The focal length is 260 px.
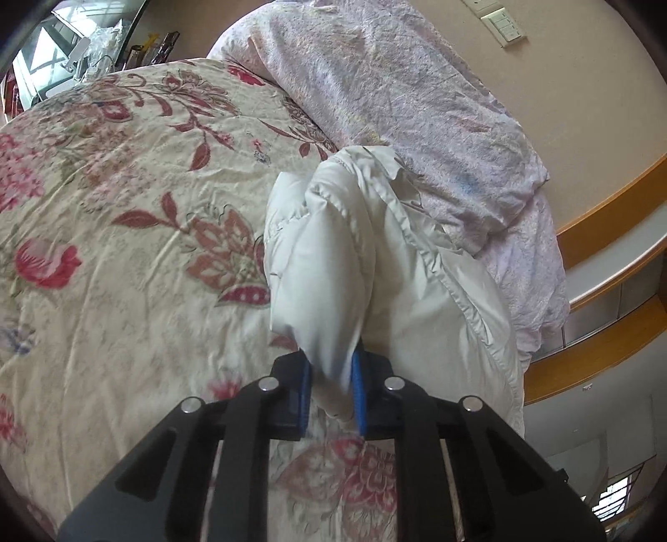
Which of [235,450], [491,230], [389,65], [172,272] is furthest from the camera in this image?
[491,230]

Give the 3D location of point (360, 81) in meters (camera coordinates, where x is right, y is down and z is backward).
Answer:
(0.045, -0.302, -0.320)

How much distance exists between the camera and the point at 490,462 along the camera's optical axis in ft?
0.14

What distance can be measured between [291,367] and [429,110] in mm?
447

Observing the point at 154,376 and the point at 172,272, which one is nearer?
the point at 154,376

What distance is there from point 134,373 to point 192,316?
1.93 inches

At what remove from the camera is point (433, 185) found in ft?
1.27

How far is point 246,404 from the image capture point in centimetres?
6.6

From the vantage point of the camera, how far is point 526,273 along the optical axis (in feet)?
1.56

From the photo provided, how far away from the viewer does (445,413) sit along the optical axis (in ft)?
0.22

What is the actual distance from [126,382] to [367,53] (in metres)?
0.49

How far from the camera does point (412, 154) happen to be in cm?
37.6

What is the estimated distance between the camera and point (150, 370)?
9.8 cm

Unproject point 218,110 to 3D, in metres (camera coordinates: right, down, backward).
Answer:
(-0.127, -0.182, -0.225)

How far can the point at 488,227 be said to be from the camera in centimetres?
43.6

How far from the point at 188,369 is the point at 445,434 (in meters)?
0.12

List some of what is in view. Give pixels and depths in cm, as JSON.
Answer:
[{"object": "crumpled lilac quilt", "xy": [408, 112], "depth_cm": 34.9}, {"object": "white padded jacket", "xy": [354, 259], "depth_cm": 11.4}, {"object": "floral bedspread", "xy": [125, 234], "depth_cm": 11.4}]

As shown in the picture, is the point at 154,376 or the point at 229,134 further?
the point at 229,134
